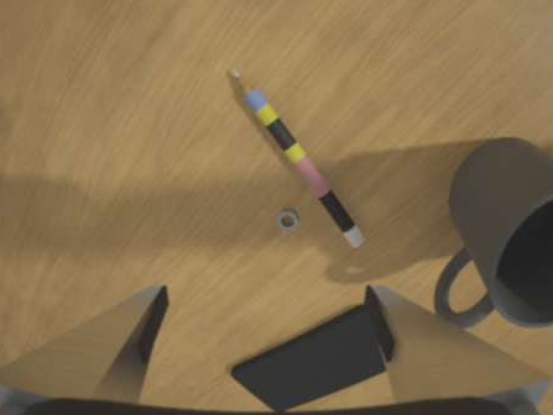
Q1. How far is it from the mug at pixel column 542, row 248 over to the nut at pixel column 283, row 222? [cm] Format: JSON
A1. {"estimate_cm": 17.5}

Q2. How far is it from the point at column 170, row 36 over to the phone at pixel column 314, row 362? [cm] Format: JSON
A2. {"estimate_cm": 26.8}

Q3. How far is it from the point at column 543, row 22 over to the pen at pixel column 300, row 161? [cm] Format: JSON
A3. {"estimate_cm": 17.8}

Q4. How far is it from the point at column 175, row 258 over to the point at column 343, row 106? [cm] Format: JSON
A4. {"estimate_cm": 16.9}

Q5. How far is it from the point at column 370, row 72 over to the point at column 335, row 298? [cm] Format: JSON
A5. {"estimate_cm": 16.1}

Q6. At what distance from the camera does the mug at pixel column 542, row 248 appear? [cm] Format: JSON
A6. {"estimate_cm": 20.2}

